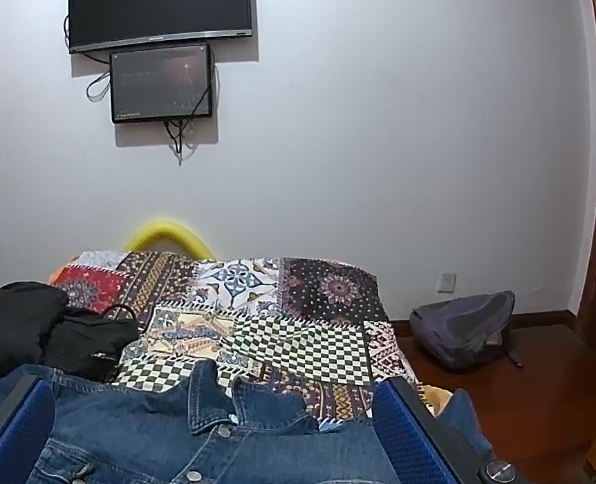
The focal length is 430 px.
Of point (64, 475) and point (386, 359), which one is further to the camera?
point (386, 359)

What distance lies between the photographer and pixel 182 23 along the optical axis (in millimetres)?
1397

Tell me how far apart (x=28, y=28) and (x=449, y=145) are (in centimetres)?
182.4

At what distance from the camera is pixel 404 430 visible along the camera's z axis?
3.86 inches

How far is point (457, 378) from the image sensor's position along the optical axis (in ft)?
5.07

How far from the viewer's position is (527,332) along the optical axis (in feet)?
6.32

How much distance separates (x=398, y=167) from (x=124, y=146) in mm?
1096

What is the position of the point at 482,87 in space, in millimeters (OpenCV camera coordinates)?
(824, -660, 1647)

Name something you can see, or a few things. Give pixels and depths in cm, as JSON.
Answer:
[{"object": "backpack", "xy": [465, 330], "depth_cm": 156.8}]

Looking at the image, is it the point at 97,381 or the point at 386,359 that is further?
the point at 386,359

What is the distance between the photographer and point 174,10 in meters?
1.38

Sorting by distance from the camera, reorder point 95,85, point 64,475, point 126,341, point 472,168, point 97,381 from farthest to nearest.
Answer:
point 472,168 > point 95,85 > point 126,341 > point 97,381 > point 64,475

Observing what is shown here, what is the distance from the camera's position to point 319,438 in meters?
0.47

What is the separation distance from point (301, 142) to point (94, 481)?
1.44 meters

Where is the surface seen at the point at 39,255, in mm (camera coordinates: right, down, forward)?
(-1115, 48, 1619)

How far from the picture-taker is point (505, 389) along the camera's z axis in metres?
1.47

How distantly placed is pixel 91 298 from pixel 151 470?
0.50 m

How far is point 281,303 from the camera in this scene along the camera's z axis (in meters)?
0.91
